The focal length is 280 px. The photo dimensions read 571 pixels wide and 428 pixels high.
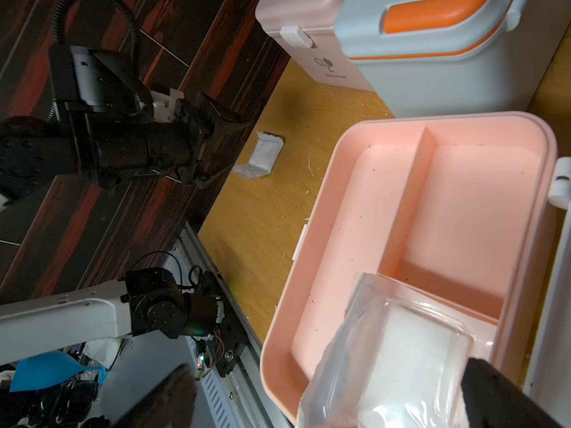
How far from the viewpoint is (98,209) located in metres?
0.684

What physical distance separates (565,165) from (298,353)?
22.0cm

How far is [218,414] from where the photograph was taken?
44.0 cm

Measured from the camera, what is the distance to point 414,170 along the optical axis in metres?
0.193

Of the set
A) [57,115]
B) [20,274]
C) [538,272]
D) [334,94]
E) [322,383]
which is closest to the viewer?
[538,272]

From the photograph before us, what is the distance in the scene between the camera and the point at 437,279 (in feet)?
0.568

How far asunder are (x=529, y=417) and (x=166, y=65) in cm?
73.8

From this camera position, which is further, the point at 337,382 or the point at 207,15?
the point at 207,15

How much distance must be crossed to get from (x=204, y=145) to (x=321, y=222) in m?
0.222

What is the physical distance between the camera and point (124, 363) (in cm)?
75.4

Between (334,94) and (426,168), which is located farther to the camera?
(334,94)

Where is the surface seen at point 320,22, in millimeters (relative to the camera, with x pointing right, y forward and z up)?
(43, 330, 211)

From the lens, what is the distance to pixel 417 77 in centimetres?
24.3

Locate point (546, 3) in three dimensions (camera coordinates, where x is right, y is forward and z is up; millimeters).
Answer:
(209, 198, 158)

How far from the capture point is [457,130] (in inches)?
7.09

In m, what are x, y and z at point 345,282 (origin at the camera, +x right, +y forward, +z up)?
(0.051, 0.228, -0.053)

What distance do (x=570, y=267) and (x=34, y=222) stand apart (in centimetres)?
82.4

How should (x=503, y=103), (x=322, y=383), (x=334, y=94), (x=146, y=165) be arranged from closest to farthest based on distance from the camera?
(x=322, y=383), (x=503, y=103), (x=146, y=165), (x=334, y=94)

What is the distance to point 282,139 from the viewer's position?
568 mm

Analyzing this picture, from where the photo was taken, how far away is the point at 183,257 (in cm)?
70.8

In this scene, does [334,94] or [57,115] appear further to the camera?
[334,94]

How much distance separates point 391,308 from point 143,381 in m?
0.657

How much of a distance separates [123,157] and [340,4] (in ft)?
0.944
